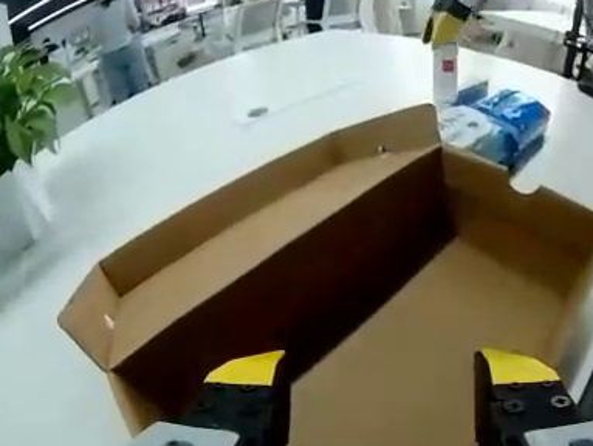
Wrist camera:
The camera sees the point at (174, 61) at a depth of 274 cm.
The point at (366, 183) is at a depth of 23 cm.
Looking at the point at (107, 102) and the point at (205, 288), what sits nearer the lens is the point at (205, 288).
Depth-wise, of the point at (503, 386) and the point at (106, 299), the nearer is the point at (503, 386).
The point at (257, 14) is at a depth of 228 cm.
